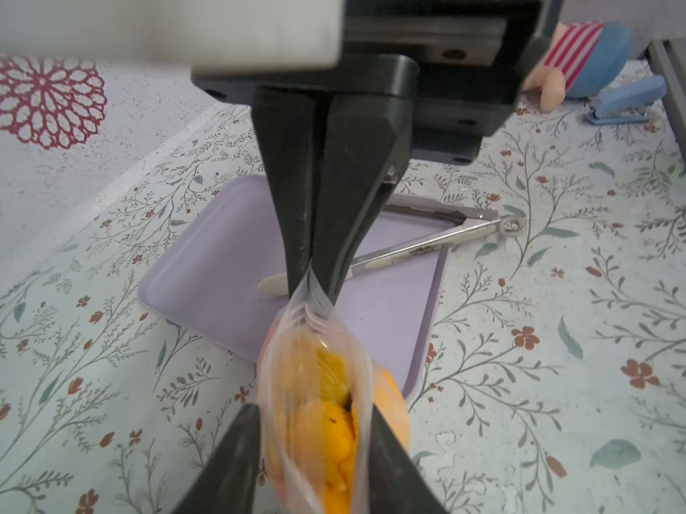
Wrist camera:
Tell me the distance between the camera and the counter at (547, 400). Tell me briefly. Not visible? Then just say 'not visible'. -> Close to 20.2 centimeters.
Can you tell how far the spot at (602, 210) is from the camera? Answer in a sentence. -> I'd estimate 29.1 centimeters.
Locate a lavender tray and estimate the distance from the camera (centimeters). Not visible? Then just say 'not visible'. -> (214, 276), 30.5 centimeters
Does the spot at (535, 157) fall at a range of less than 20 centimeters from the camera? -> No.
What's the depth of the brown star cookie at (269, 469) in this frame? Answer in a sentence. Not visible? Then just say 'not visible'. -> not visible
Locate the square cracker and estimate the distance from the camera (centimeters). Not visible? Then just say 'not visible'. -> not visible
